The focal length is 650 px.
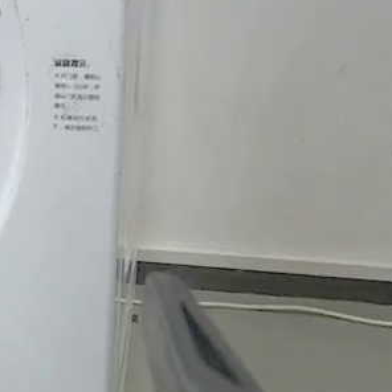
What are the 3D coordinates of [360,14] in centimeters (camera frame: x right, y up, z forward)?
(19.2, 22.1, 94.3)

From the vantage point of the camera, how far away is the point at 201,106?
0.980m

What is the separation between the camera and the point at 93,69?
42.5 cm

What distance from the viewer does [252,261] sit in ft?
3.497

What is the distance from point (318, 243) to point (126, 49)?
68.7 cm

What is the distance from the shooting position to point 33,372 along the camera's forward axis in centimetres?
50.8

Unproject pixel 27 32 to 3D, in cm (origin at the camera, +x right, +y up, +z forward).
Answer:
(-10.4, 10.4, 41.7)

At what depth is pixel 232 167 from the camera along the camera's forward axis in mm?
1013

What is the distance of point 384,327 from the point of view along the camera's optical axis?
1.057 metres

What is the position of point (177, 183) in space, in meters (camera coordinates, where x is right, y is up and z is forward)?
(-0.029, 0.022, 1.022)

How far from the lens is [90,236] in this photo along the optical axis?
46.5 cm

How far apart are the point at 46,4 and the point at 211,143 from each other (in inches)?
23.63

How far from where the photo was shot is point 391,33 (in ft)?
3.126

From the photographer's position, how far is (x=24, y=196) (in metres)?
0.453

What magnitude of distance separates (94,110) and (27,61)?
0.174 ft

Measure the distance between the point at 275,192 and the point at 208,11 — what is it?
0.271 meters
